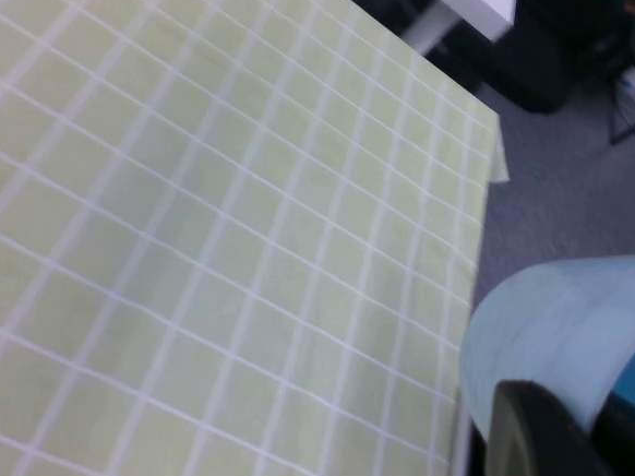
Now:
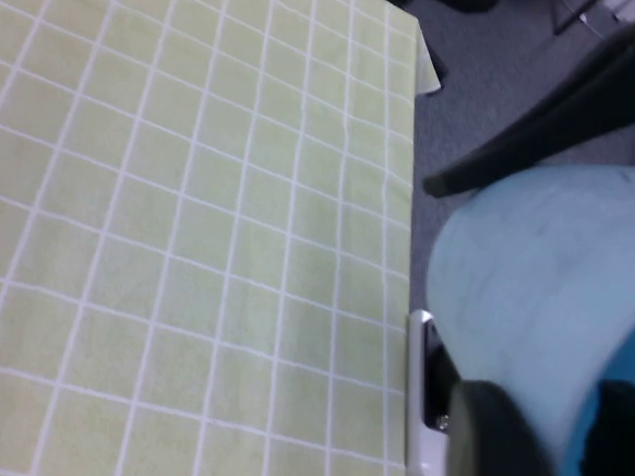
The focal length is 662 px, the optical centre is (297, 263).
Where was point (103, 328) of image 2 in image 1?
[188, 351]
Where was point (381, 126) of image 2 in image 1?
[454, 207]
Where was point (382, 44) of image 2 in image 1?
[463, 132]
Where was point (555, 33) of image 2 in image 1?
[611, 143]
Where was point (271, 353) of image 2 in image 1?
[330, 400]
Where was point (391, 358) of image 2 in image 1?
[438, 428]
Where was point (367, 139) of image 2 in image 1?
[439, 217]
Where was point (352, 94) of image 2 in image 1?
[431, 174]
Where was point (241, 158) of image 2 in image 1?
[327, 217]
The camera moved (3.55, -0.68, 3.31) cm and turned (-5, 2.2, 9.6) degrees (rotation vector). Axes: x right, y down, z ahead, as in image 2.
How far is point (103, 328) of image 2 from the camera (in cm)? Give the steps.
In image 1: (188, 351)
Lens distortion: small
With the camera's turn undone = (188, 351) rotated by (5, -2.2, -9.6) degrees = (174, 312)
Shift in x = 174 - 103 = 71 px
Pixels from centre = 174 - 297 = -123 px
Depth = (focal length · move right - pixels from centre · move ahead) / shift = (662 · 3.55 - (-123) · 3.31) / 71 = (2350.1 - (-407.13)) / 71 = 2757.23 / 71 = 38.8 cm
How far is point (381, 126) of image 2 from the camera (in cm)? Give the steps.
In image 1: (454, 207)
Lens distortion: small
With the camera's turn undone = (454, 207) rotated by (5, -2.2, -9.6) degrees = (413, 126)
Shift in x = 413 - 381 = 32 px
Pixels from centre = 413 - 297 = 116 px
Depth = (focal length · move right - pixels from centre · move ahead) / shift = (662 · 3.55 - 116 · 3.31) / 32 = (2350.1 - 383.96) / 32 = 1966.14 / 32 = 61.4 cm
